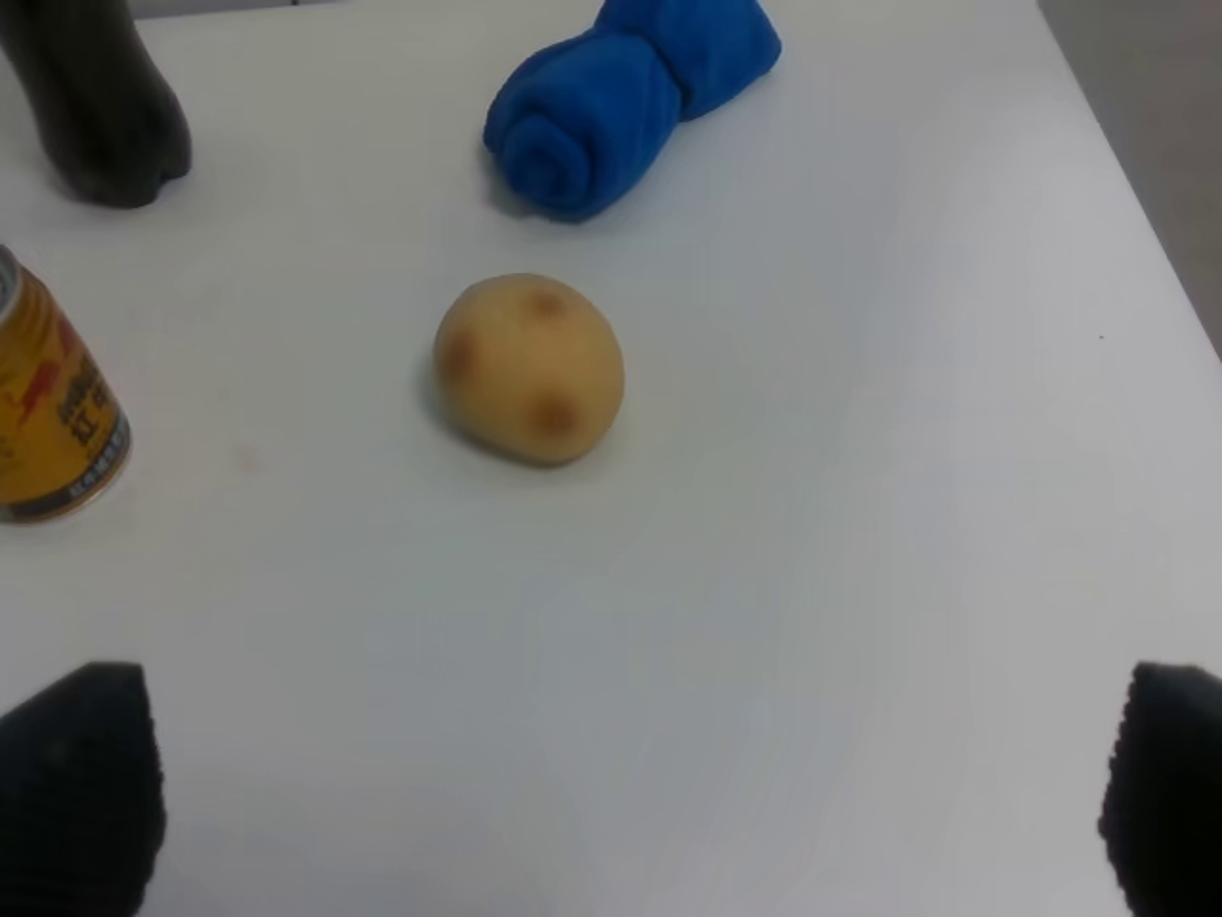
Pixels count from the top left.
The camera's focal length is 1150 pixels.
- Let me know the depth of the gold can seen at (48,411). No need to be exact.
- 16 in
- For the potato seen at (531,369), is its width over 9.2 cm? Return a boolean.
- false
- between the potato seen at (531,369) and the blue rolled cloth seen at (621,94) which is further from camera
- the blue rolled cloth
